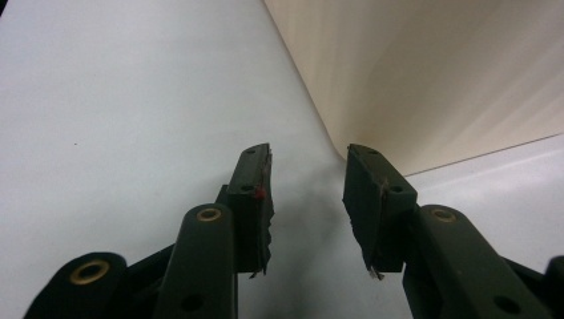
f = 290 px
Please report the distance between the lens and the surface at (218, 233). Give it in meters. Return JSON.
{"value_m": 0.063}
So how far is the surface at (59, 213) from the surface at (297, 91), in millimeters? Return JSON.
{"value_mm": 123}
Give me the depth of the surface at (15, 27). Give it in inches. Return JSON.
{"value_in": 7.2}
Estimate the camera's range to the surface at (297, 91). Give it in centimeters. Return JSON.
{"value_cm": 15.7}
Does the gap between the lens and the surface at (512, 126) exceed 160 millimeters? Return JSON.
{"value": false}
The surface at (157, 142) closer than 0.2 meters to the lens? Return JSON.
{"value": true}
